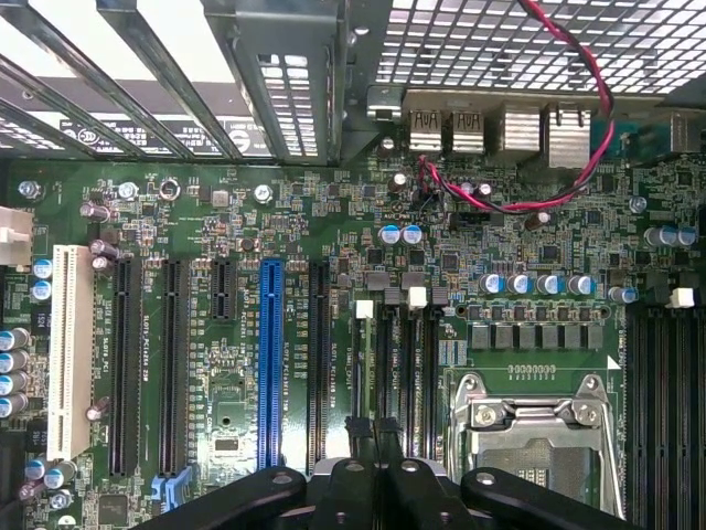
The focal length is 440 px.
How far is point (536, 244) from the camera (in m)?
0.20
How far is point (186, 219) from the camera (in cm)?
18.9
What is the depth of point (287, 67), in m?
0.10
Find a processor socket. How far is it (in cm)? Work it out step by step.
Location: (530, 435)
Opposite edges: (466, 446), (614, 445)
Apparent size = sqrt((614 - 466)^2 + (446 - 445)^2) = 148 px
Real size: about 6.7 cm
Depth = focal length * real size / apparent size = 440 * 6.7 / 148 = 19.9 cm
